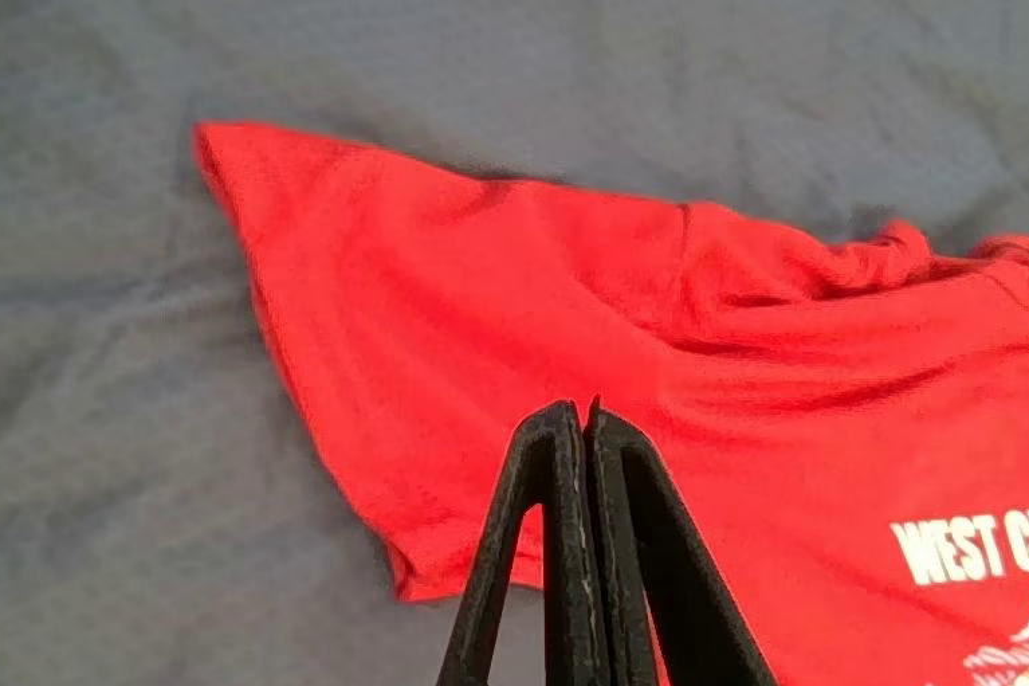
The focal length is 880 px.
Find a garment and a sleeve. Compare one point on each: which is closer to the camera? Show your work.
Garment: pixel (1005, 446), depth ≈ 36.9 cm
Sleeve: pixel (456, 291), depth ≈ 26.7 cm
Depths: 26.7 < 36.9
Answer: sleeve
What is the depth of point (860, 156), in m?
0.354
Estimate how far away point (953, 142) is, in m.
0.375
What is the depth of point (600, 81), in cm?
31.2
